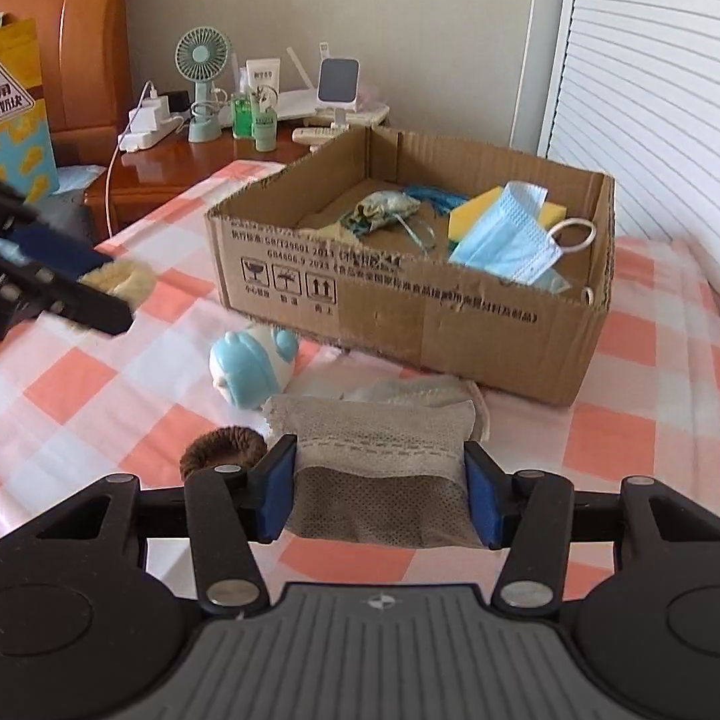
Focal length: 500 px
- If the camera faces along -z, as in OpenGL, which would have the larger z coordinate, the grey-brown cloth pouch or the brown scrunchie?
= the grey-brown cloth pouch
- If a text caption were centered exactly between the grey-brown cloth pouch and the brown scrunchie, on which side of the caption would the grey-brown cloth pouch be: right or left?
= right
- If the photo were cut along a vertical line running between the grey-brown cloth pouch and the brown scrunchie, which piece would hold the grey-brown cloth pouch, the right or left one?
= right
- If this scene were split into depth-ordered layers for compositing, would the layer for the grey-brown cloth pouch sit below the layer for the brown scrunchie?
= no
